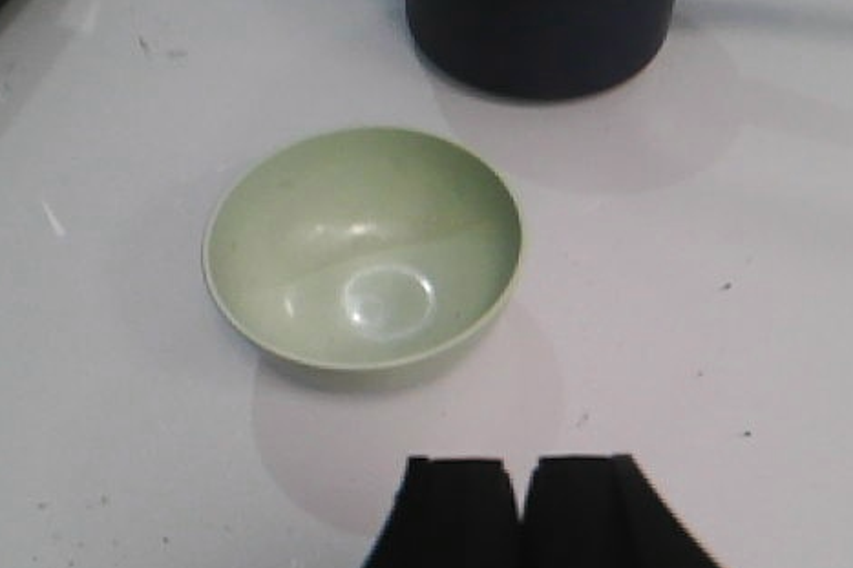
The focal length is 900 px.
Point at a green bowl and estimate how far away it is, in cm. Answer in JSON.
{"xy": [360, 256], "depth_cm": 44.9}
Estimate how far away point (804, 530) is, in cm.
37.0
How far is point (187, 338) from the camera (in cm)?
41.5
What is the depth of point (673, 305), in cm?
43.5
